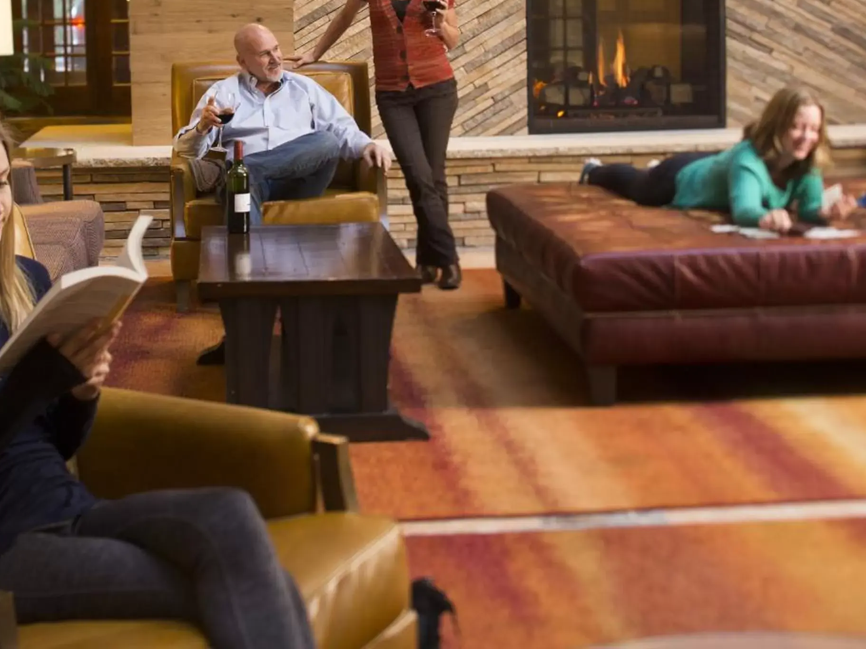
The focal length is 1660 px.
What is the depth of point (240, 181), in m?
4.66
